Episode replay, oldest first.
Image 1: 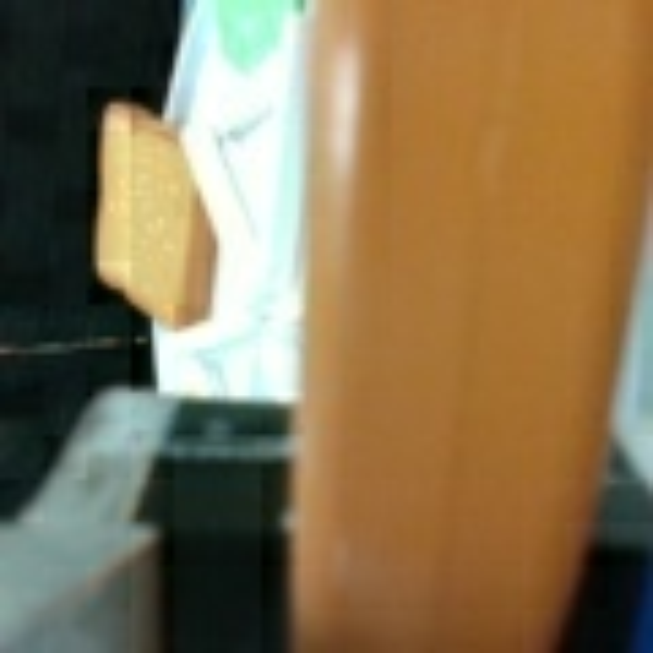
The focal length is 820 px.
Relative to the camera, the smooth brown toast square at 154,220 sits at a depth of 351 millimeters.
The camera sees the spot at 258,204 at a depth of 296 millimeters.
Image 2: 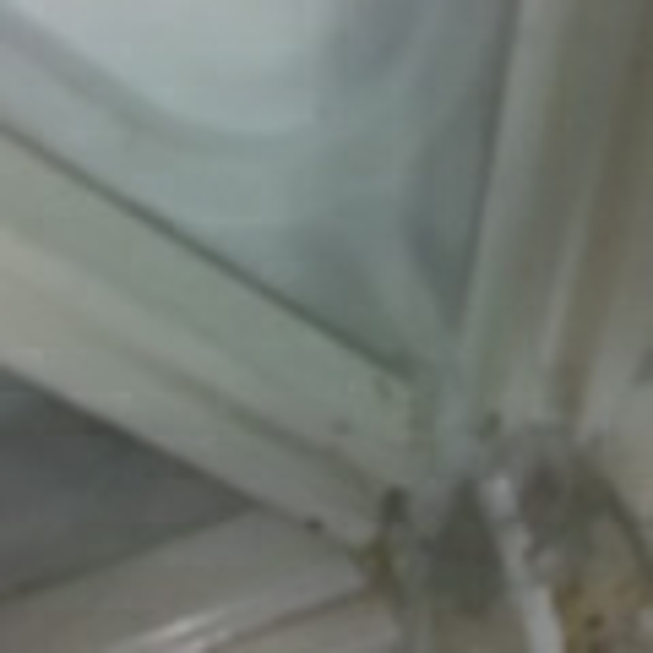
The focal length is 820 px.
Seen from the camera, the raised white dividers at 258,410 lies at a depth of 50 millimeters.
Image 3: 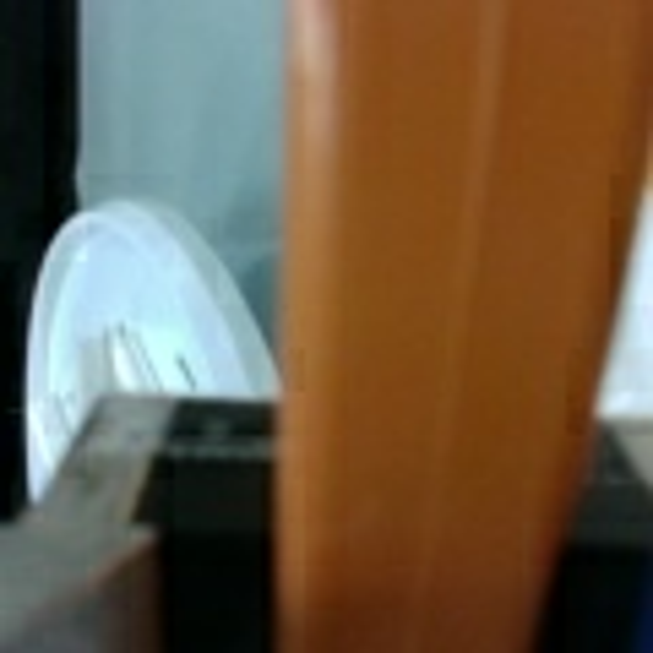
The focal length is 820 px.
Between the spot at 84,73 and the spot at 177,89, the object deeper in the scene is the spot at 84,73.
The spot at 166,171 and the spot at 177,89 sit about 46 millimeters from each other.
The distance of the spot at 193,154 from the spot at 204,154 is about 15 millimeters.
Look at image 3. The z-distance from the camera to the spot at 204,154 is 424 millimeters.
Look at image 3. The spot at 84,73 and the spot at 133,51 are 114 millimeters apart.
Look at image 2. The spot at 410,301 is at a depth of 56 millimeters.
